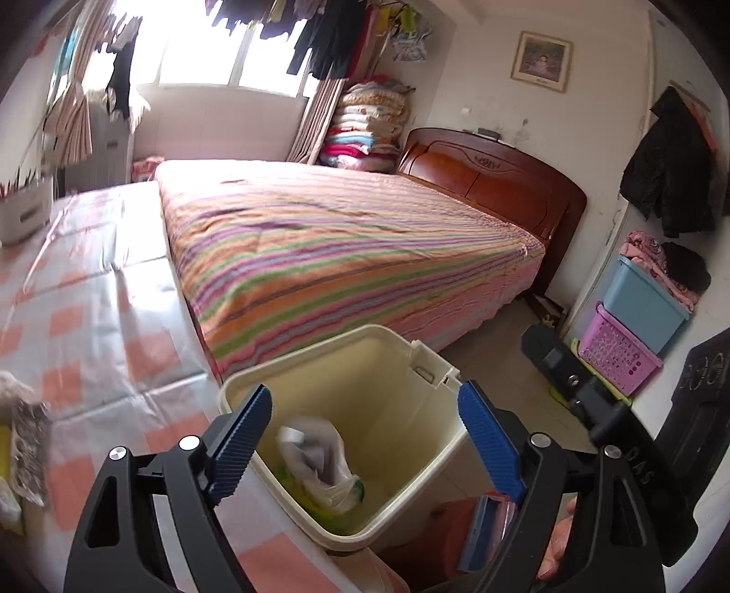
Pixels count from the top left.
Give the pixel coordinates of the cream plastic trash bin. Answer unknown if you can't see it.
(x=402, y=361)

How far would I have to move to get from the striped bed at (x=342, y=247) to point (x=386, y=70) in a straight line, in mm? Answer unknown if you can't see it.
approx. 3143 millimetres

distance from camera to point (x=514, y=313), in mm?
approx. 1716 millimetres

